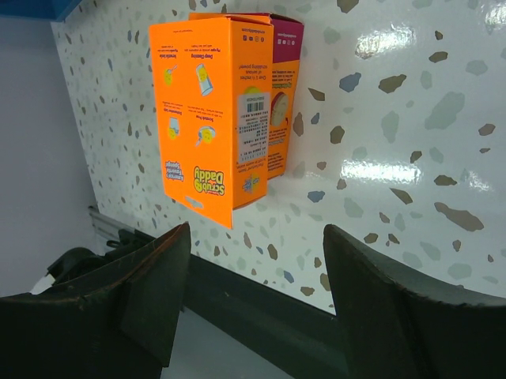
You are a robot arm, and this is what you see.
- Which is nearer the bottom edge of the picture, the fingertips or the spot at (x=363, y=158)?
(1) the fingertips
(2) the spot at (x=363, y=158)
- (1)
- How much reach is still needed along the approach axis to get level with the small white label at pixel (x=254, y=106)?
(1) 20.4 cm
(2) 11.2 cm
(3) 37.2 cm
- (2)
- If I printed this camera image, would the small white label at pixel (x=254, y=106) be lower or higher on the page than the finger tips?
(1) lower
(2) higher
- (2)
